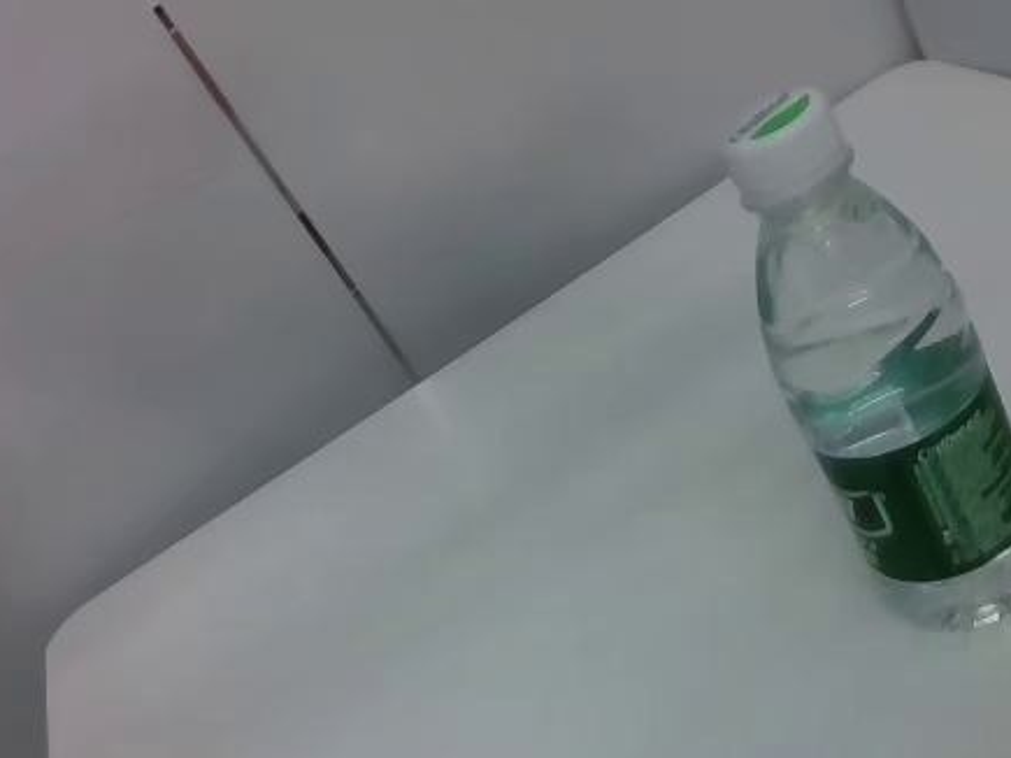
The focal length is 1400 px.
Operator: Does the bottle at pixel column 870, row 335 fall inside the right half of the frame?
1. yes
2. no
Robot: 1. yes
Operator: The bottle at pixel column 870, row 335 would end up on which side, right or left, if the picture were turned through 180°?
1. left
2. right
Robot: 1. left
